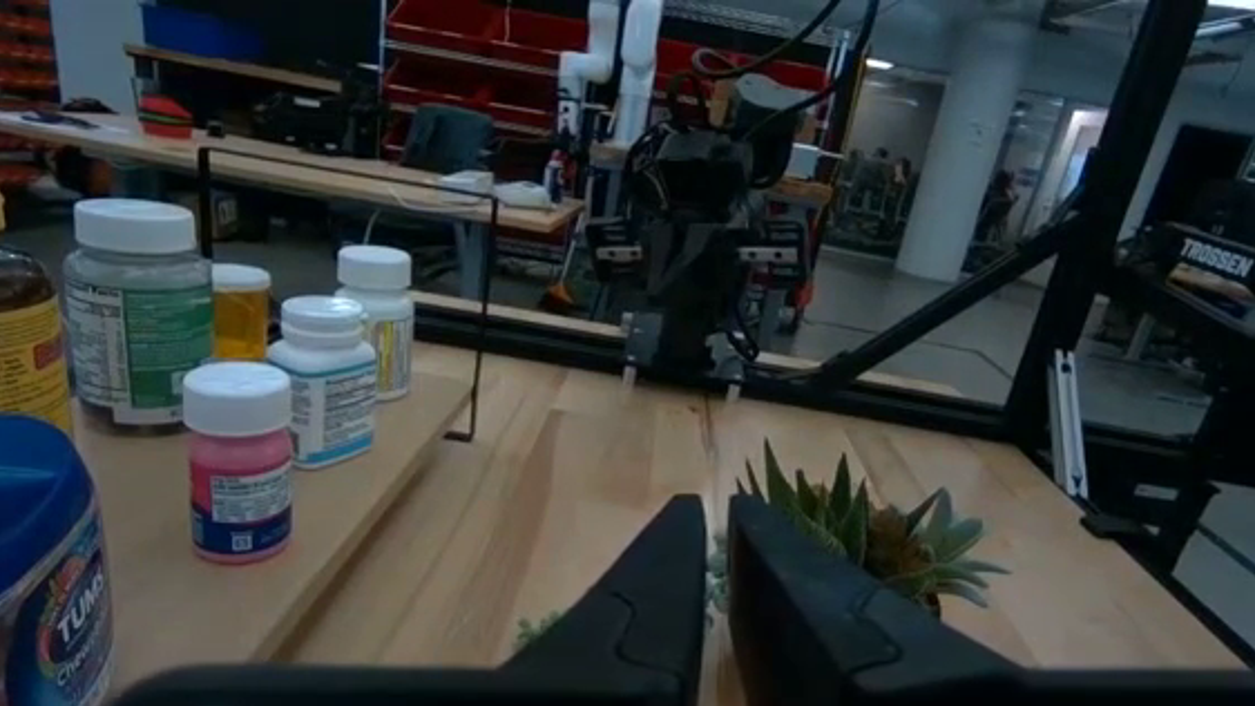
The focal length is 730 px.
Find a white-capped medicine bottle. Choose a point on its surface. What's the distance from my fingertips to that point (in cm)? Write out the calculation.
Where the fingertips would meet: pixel (728, 535), depth: about 11.0 cm
White-capped medicine bottle: pixel (322, 349), depth: about 36.9 cm
Ahead = object depth - fingertip depth = 36.9 - 11.0 = 25.9 cm
Right of the fingertips: about -18.3 cm
Down from the fingertips: about -4.9 cm
Straight-line distance = sqrt(ahead^2 + right^2 + down^2) = sqrt(25.9^2 + (-18.3)^2 + (-4.9)^2) = 32.1 cm
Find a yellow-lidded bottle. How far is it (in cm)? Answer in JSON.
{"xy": [3, 356], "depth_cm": 27.0}
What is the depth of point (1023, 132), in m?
4.717
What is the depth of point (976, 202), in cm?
476.8
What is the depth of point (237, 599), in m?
0.279
